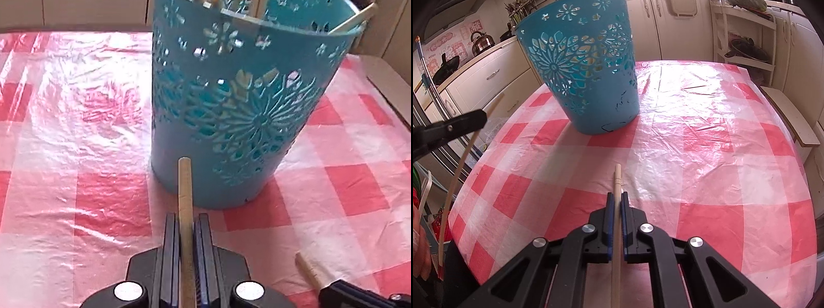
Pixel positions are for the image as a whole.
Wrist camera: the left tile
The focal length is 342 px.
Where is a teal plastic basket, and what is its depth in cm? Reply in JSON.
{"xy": [238, 111], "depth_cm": 17.6}
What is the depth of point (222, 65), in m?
0.16
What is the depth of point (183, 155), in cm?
22.0
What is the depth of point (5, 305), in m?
0.17
